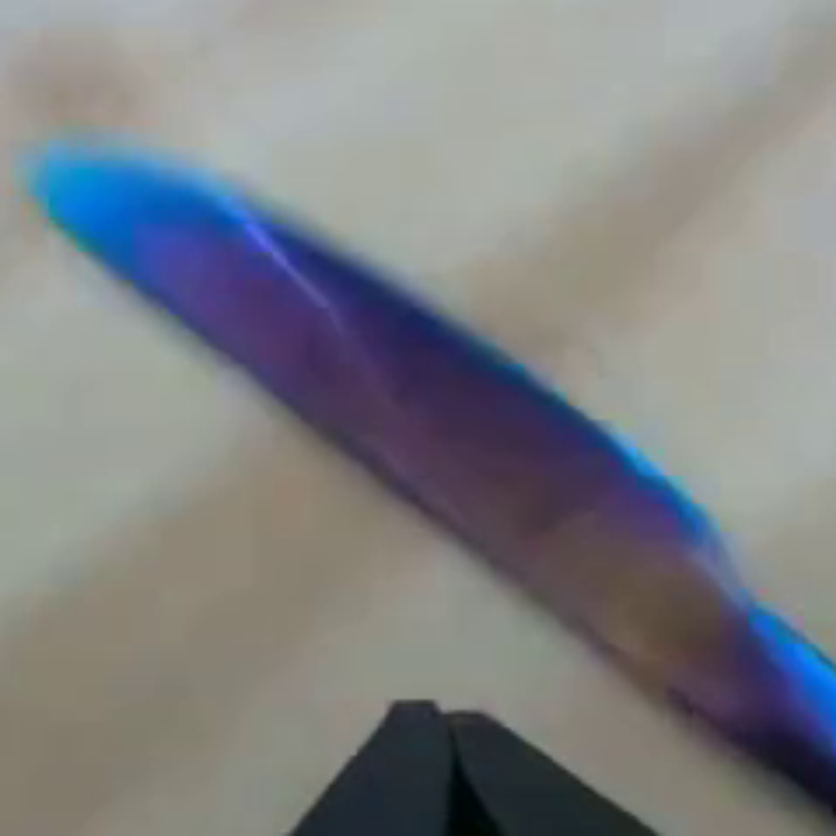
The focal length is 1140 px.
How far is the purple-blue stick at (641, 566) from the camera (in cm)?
14.0
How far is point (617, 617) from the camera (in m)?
0.139
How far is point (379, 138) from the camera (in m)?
0.157
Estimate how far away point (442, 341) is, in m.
0.150
